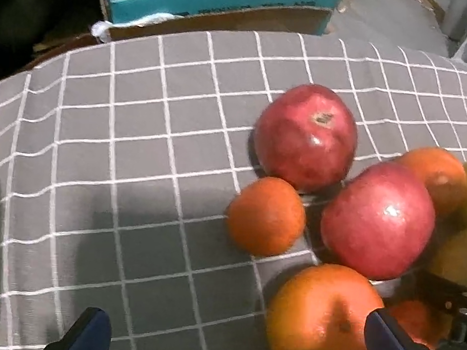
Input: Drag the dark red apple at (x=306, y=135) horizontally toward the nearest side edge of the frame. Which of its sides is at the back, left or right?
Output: Left
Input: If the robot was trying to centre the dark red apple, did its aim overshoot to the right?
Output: No
